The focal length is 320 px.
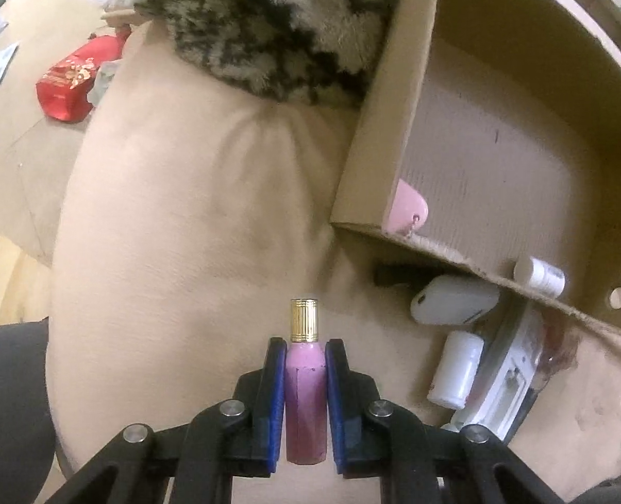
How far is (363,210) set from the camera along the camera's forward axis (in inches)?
5.04

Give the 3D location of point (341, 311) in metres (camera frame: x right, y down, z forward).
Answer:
(0.018, 0.034, 0.182)

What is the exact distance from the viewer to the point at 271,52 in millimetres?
190

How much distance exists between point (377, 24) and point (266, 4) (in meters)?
0.072

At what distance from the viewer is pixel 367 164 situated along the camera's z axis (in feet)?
0.459

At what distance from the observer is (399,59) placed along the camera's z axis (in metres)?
0.128

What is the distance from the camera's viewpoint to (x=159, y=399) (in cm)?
15.1

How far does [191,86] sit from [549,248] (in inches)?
12.57

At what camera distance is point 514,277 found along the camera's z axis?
0.705ft

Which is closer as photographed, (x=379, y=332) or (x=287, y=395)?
(x=287, y=395)

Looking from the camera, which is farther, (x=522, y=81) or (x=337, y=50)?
(x=522, y=81)

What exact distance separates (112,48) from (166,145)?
0.796m

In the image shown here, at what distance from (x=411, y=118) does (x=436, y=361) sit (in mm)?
153

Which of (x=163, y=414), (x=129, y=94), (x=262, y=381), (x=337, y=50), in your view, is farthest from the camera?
(x=129, y=94)

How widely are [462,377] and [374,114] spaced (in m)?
0.161

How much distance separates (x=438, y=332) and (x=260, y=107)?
19.3 centimetres

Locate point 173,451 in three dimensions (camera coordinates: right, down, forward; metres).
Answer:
(-0.035, 0.050, 0.063)

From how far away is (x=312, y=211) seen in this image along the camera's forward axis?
0.628 feet

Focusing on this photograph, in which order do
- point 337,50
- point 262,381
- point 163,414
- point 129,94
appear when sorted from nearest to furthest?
point 262,381, point 163,414, point 337,50, point 129,94

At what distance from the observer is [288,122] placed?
0.204 metres

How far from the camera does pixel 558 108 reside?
0.204 meters

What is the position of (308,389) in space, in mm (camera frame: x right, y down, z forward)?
(0, 48, 104)

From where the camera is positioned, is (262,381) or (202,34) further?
(202,34)
